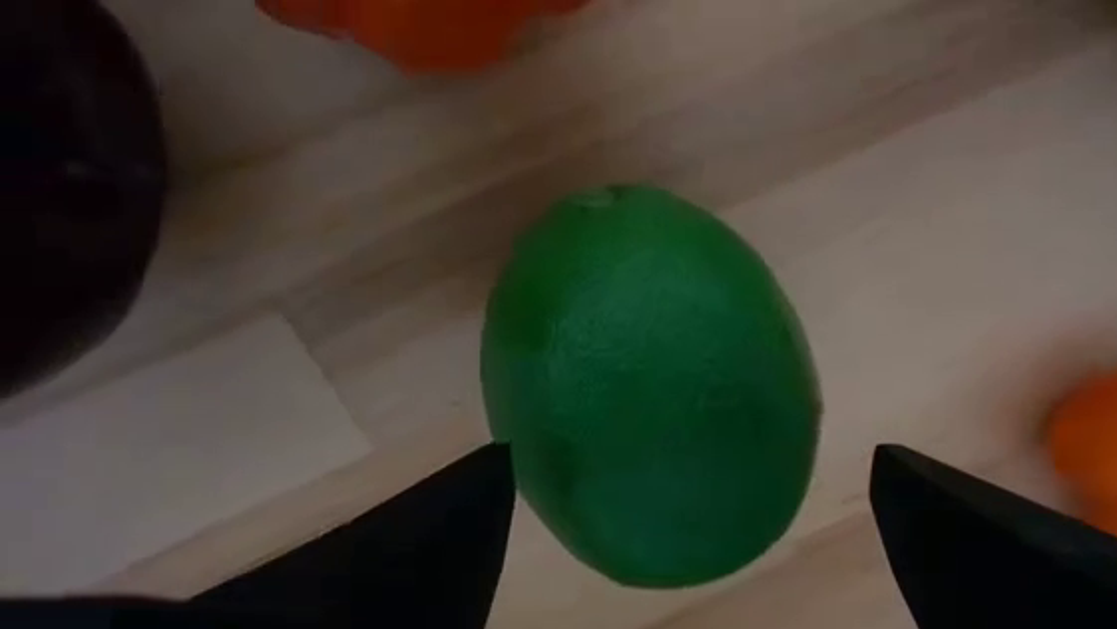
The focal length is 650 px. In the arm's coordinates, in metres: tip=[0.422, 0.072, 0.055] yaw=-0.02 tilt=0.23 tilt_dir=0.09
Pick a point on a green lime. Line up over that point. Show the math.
Green lime: at (648, 389)
Where the gripper would land: (693, 464)
Gap right in the picture ≈ -0.007 m
Gap up in the picture ≈ 0.014 m
Picture right, in the arm's axes = (cos(yaw), sin(yaw)) = (cos(-0.02), sin(-0.02)) = (1.000, -0.020)
Picture up, in the arm's axes = (-sin(yaw), cos(yaw)) = (0.020, 1.000)
Move = gap right × picture right + gap up × picture up = -0.007 × (1.000, -0.020) + 0.014 × (0.020, 1.000) = (-0.007, 0.014) m
New position = tip + move = (0.422, 0.072) + (-0.007, 0.014) = (0.415, 0.086) m
Distance to move = √((-0.007)² + 0.014²) = 0.016 m
Lined up already (within 0.02 m)? 0.016 < 0.02, so yes
